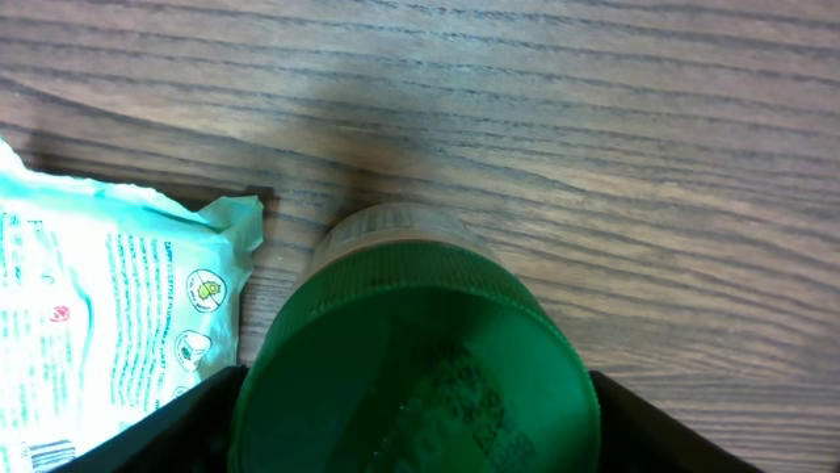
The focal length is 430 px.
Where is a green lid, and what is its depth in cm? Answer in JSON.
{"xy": [418, 375], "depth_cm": 6.8}
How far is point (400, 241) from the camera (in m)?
0.090
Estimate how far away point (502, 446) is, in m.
0.071
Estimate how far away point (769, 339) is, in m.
0.171
